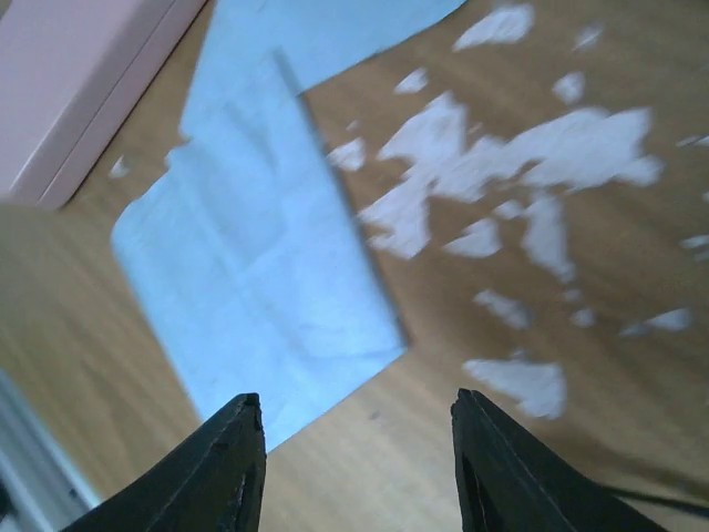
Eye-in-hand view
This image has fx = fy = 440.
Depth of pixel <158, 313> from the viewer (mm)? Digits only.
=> 203
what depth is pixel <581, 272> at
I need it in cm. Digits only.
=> 14.7
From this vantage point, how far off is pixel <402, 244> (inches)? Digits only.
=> 6.6
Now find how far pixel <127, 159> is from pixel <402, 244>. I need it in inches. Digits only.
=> 5.8
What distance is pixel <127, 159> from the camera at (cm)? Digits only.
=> 21.6
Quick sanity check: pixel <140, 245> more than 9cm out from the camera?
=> yes
